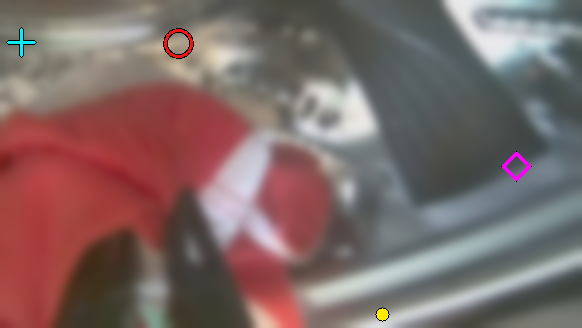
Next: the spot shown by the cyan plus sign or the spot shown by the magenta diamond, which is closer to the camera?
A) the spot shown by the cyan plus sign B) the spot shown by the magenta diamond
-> B
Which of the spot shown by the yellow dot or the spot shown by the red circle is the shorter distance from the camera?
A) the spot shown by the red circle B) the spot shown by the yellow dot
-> B
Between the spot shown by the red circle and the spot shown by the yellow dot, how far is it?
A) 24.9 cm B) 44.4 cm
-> A
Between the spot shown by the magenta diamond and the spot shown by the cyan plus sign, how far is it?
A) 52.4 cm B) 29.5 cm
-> B
